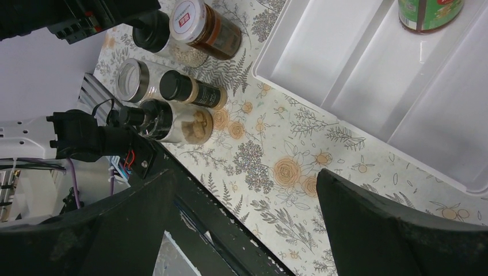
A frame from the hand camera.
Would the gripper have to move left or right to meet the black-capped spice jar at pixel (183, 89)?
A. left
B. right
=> A.
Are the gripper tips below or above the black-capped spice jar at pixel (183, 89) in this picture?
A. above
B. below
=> B.
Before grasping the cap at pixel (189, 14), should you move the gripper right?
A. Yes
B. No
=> B.
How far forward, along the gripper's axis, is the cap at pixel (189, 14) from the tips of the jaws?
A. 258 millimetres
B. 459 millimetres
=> A.
